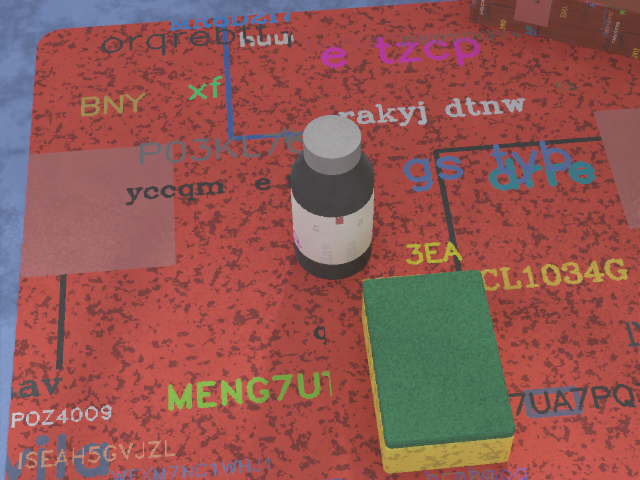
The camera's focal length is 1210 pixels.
Q: Please report the distance between the lens and the bottle at pixel (332, 200). (in m) Number only.
A: 0.633
Q: which is deeper the spot at (389, 123) or the spot at (309, 171)
A: spot at (389, 123)
Q: From the bottle at pixel (332, 200), how far is the spot at (281, 374)? (in m) Number only.
A: 0.098
